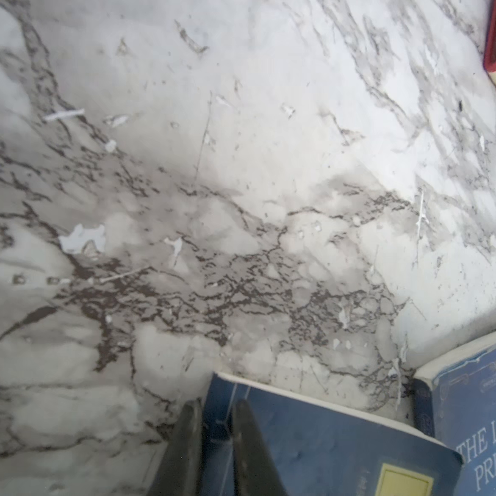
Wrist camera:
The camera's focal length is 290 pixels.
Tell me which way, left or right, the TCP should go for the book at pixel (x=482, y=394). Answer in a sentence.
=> Compared with the jaws, the book at pixel (x=482, y=394) is off to the right.
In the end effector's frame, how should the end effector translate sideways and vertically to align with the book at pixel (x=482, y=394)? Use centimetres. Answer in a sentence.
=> To center the book at pixel (x=482, y=394) on the tool axis, the gripper moves 16.6 cm to the right and 6.4 cm down.
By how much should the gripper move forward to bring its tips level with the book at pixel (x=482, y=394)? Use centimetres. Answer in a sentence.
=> Only counting the approach direction, the book at pixel (x=482, y=394) is forward of the fingertip plane by 5.5 cm.
